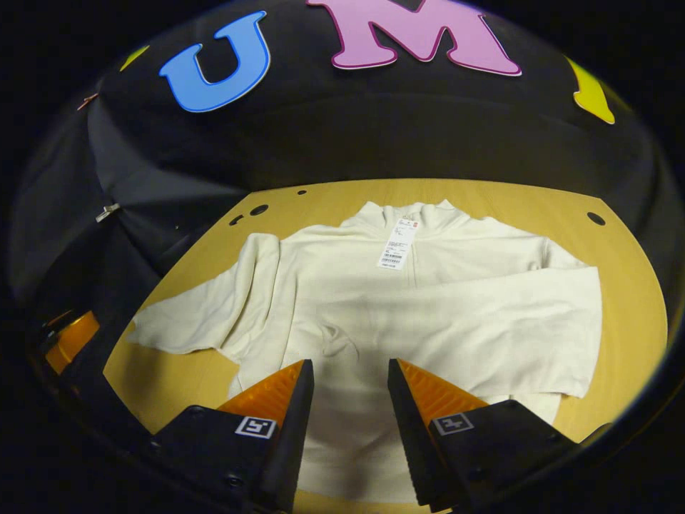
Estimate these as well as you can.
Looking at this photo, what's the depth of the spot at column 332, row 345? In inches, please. 8.8 inches.
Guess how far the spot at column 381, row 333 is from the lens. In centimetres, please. Roughly 23.0 centimetres.
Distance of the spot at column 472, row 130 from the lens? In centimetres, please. About 34.1 centimetres from the camera.
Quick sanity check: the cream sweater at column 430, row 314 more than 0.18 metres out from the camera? Yes.
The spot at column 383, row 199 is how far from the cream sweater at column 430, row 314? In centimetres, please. Around 31.9 centimetres.
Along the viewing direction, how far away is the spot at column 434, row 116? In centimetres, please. Approximately 34.1 centimetres.
